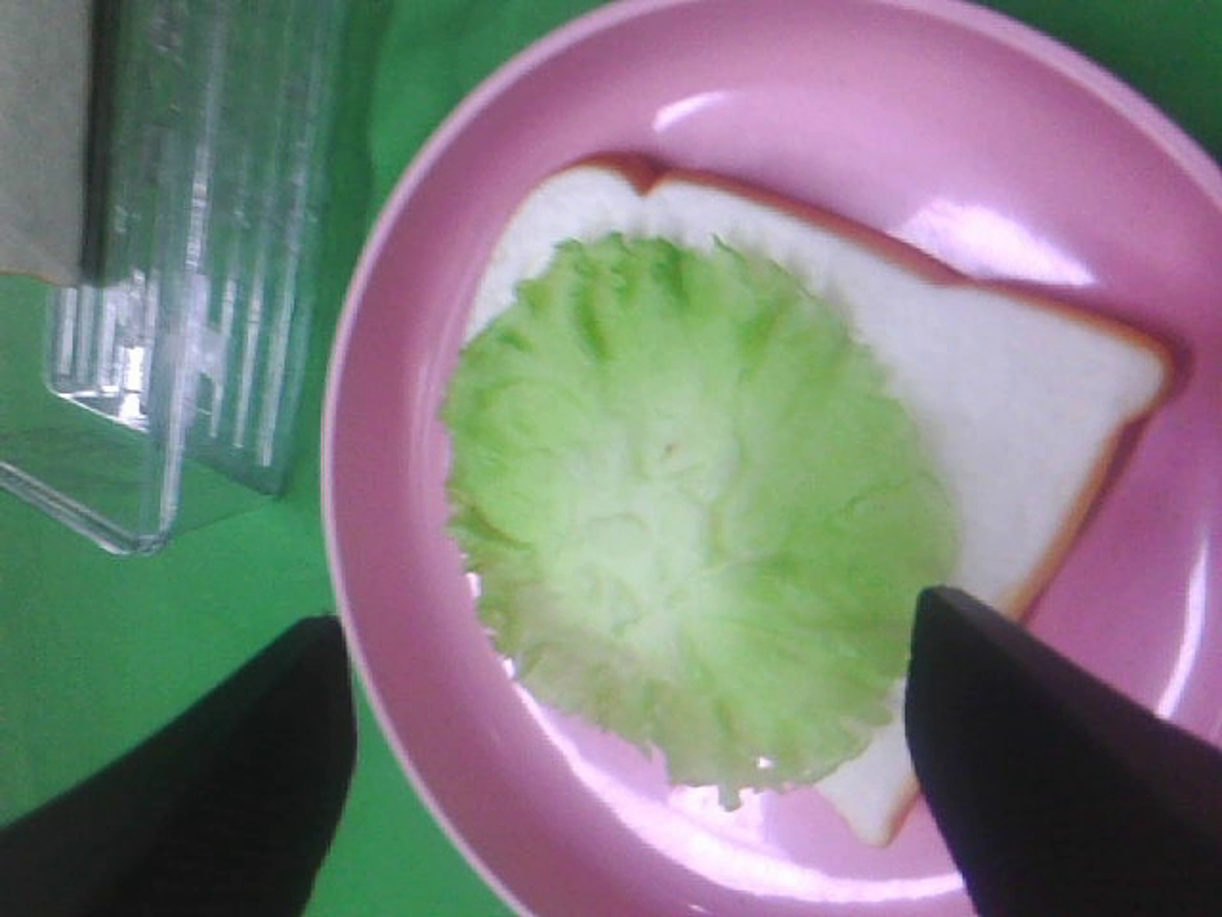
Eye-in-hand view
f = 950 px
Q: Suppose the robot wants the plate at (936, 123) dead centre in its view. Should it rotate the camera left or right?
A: right
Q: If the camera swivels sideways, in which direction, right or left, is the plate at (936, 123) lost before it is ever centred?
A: left
